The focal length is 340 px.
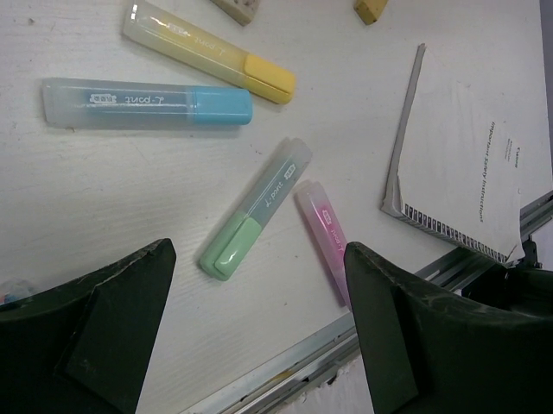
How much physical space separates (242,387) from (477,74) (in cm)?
43.7

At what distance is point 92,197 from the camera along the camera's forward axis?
19.0 cm

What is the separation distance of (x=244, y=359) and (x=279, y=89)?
0.641 ft

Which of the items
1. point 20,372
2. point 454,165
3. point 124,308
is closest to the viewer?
point 20,372

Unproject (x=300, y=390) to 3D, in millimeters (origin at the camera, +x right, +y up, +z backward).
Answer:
(25, -148, -276)

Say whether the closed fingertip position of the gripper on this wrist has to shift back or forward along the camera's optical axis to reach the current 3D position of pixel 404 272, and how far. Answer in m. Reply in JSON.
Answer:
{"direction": "back", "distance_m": 0.044}

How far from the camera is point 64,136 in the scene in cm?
18.2

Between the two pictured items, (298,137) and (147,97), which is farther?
(298,137)

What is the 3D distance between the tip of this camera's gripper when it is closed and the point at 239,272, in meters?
0.10

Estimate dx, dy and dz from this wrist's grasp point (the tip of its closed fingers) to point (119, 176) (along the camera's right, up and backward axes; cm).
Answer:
(-8.2, 3.7, -4.8)

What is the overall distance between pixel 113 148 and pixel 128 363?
0.13m

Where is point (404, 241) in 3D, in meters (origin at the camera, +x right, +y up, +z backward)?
(0.137, -0.031, -0.343)

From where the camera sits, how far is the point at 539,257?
52.6 centimetres

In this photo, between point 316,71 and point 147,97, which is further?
point 316,71

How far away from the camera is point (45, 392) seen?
0.07m

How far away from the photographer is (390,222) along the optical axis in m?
0.33

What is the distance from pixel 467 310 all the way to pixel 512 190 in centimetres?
47.8

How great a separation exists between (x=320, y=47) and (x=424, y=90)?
0.14 meters

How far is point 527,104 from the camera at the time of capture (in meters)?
0.49

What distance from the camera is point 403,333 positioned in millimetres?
83

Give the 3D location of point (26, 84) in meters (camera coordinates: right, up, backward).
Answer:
(-0.125, 0.065, -0.172)

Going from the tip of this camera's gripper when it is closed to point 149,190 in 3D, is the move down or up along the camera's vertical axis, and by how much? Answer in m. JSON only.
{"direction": "up", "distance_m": 0.029}

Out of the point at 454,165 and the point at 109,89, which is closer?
the point at 109,89

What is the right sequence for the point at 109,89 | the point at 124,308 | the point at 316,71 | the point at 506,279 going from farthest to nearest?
the point at 506,279, the point at 316,71, the point at 109,89, the point at 124,308

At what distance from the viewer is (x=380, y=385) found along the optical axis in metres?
0.10

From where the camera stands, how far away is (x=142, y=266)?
117 mm

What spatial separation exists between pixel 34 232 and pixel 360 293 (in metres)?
0.17
